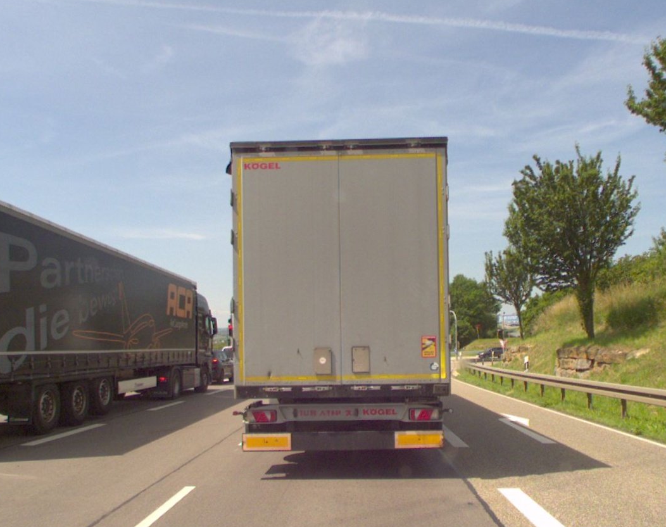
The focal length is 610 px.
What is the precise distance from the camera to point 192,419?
13670 millimetres

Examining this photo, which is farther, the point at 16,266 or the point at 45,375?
the point at 45,375

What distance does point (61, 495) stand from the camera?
6.38m

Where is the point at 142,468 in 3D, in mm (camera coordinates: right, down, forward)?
(-2544, 2695, 7897)

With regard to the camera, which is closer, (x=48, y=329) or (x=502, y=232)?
(x=48, y=329)

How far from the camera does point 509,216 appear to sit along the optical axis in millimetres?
23644

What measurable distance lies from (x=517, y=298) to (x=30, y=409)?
29379 mm

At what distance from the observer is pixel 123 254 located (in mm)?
15478

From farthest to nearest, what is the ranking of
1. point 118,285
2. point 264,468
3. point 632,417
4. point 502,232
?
point 502,232
point 118,285
point 632,417
point 264,468

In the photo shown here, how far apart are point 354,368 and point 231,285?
68.9 inches

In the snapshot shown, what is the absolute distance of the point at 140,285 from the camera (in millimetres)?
16243

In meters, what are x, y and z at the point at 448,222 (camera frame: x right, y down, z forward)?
(1.33, -0.44, 7.19)

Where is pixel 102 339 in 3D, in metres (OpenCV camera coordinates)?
(-5.22, 1.73, 13.81)

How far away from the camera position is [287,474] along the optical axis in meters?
7.22

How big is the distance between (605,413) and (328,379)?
9209 millimetres

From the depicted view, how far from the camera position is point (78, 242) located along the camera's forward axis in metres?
13.0

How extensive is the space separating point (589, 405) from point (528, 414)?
1.91 meters

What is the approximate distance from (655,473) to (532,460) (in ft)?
4.99

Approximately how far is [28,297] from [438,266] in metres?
7.40

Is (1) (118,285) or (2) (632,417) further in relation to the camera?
(1) (118,285)

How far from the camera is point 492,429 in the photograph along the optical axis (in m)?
11.4

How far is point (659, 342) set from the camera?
1927cm

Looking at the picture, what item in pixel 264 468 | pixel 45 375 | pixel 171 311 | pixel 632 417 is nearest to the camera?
pixel 264 468
